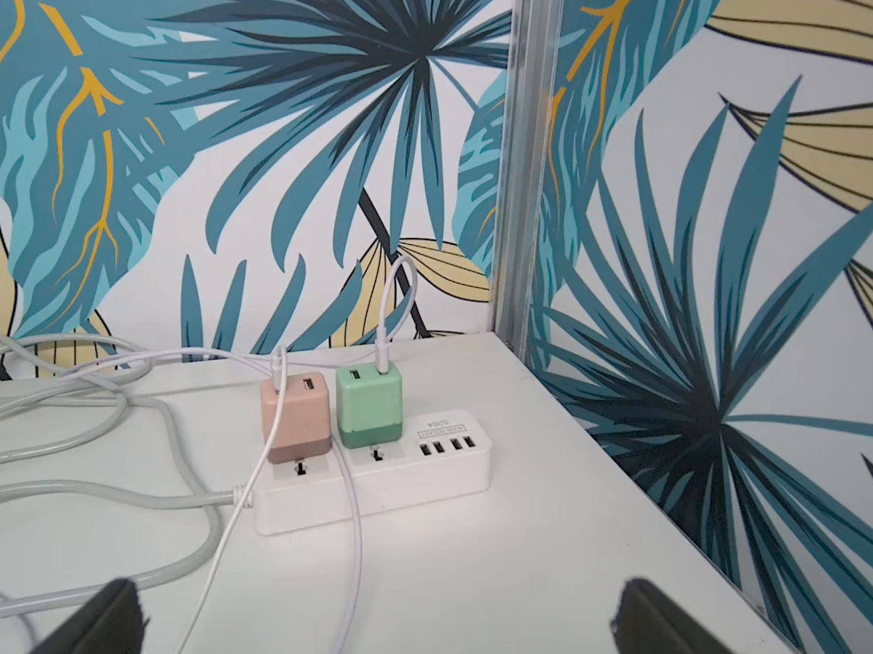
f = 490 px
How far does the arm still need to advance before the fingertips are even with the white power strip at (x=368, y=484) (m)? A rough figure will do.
0.17 meters.

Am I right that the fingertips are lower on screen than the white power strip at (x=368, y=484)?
Yes.

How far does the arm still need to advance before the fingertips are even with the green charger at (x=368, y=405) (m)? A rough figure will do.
0.20 meters.

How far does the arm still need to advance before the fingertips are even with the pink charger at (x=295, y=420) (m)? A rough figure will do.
0.18 meters.

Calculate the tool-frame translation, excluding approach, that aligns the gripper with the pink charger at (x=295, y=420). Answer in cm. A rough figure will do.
5 centimeters left, 10 centimeters down.

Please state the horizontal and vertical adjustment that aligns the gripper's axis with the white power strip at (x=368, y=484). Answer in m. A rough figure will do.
0.01 meters left, 0.13 meters down.

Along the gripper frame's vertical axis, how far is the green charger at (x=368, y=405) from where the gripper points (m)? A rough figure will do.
0.10 meters down.

